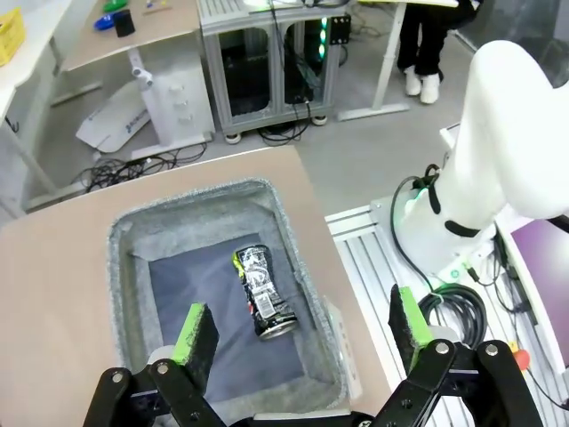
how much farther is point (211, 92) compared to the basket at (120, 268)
1.281 m
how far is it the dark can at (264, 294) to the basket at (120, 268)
0.178 m
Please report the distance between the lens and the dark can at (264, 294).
0.365 m
